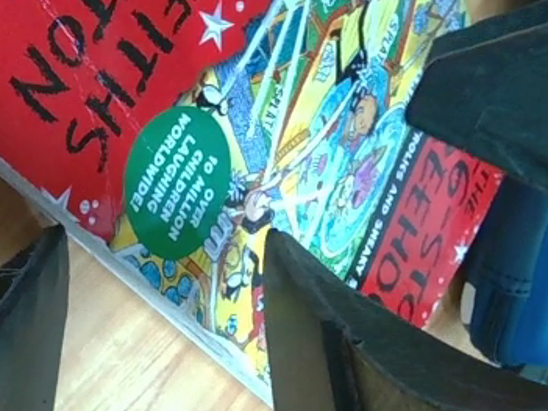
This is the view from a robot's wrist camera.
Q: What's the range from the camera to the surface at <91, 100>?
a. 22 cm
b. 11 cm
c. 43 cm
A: b. 11 cm
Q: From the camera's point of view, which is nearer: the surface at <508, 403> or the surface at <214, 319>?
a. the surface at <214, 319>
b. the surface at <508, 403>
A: b. the surface at <508, 403>
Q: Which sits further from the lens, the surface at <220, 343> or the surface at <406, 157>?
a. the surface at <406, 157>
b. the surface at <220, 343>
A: a. the surface at <406, 157>
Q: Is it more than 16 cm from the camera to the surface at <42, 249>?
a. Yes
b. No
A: b. No
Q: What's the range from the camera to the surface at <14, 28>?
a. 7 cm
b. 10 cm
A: b. 10 cm
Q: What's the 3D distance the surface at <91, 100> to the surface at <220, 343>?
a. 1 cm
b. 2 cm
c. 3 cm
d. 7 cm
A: d. 7 cm
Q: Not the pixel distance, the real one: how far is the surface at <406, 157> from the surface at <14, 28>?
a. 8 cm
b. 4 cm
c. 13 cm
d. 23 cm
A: c. 13 cm
